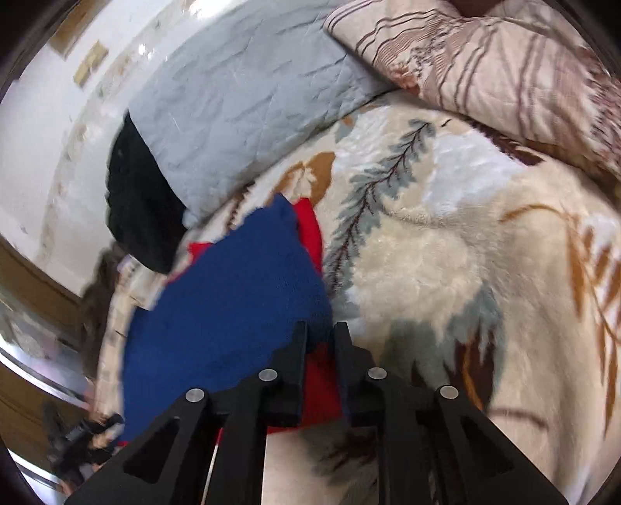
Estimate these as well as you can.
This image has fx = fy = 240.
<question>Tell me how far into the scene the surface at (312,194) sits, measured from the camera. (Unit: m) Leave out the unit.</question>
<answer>0.263</answer>
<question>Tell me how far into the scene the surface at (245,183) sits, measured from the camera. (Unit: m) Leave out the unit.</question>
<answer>0.382</answer>
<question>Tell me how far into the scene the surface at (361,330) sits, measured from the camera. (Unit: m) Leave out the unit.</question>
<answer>0.148</answer>
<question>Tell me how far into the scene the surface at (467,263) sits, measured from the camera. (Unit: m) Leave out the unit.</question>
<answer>0.124</answer>
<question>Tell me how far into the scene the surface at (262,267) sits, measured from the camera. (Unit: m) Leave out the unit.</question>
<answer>0.210</answer>
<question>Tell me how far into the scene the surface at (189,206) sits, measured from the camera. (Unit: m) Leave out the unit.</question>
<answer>0.380</answer>
